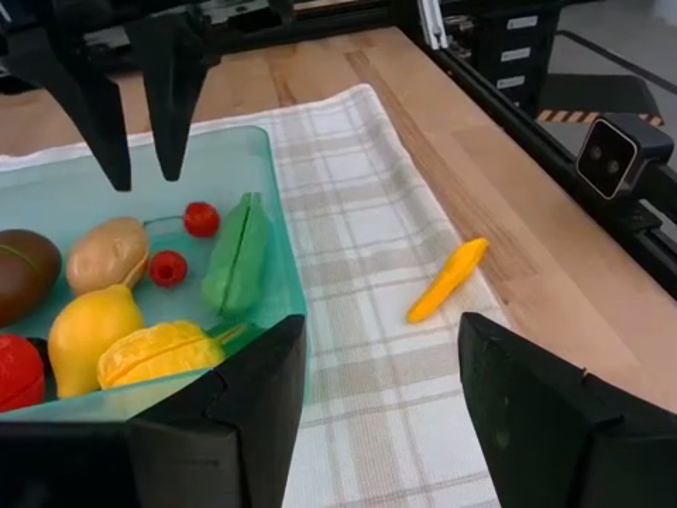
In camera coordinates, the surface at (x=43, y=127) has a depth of 19.2 inches.
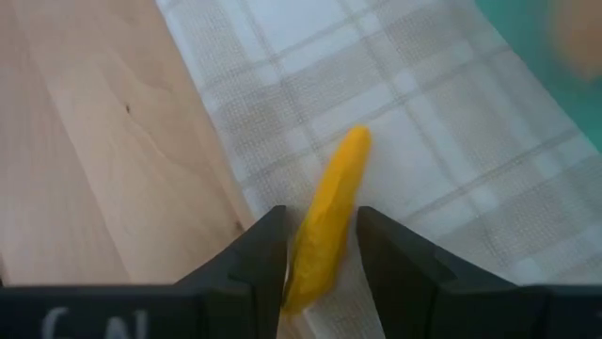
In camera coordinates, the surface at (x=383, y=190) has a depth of 4.3 inches.
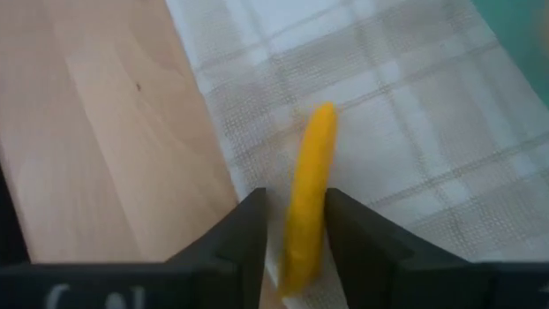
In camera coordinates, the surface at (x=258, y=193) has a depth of 3.6 inches.
